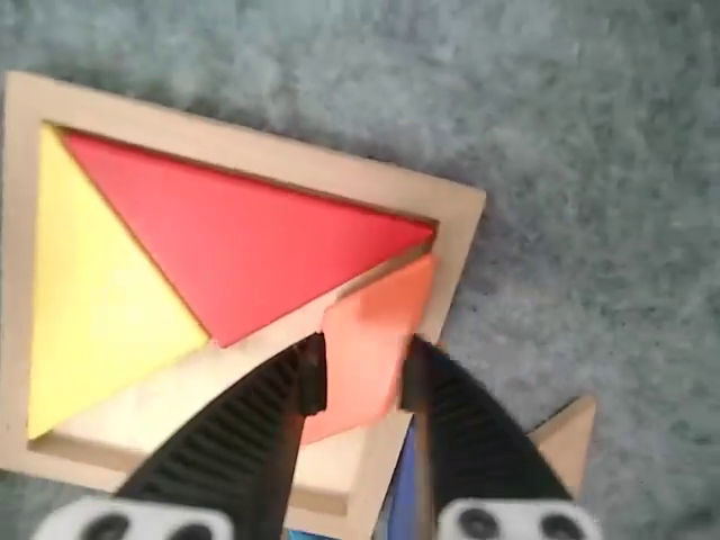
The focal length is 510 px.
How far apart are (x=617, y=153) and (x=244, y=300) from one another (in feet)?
0.36

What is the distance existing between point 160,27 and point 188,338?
8.5cm

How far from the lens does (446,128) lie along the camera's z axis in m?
0.14

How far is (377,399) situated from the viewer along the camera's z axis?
0.14 m

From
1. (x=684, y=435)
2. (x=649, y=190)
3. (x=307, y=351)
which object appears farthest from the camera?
(x=684, y=435)

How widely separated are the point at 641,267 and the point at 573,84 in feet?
0.18

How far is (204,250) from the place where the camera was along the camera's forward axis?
0.14 m

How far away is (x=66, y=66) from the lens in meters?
0.14

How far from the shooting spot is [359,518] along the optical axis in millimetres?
172

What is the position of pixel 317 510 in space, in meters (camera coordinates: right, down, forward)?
(-0.012, 0.082, 0.171)

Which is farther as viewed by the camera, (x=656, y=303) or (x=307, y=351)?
(x=656, y=303)

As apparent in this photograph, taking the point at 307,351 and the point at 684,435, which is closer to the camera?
the point at 307,351

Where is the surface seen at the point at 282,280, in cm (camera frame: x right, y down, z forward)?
(-2.0, 0.5, 14.3)

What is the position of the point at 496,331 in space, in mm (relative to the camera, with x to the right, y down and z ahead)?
(44, 21, 158)

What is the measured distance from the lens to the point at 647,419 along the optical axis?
0.542 ft

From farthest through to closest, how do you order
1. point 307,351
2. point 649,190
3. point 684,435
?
point 684,435 > point 649,190 > point 307,351

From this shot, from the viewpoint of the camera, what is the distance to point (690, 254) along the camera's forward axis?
0.15 metres

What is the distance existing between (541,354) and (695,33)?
96mm

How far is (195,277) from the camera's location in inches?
5.63

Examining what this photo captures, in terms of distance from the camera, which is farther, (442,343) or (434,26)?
(442,343)

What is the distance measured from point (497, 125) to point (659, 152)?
0.04 metres

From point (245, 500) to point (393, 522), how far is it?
0.12 meters

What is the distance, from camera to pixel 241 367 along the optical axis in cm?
16.0
